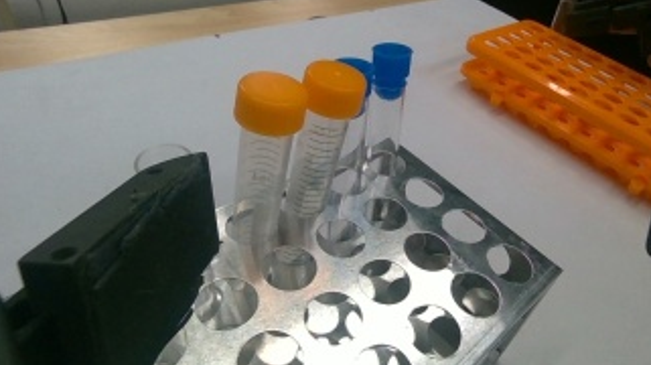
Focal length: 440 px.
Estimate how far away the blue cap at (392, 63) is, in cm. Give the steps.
Physical size ≈ 2.2 cm
Endpoints: (392, 43), (392, 98)
Size in the image = 98 - 43 = 55 px
Distance = focal length · physical size / size in the image = 440 · 2.2 / 55 = 17.6 cm
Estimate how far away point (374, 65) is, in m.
0.177
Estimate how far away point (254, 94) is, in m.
0.126
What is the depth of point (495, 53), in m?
0.397
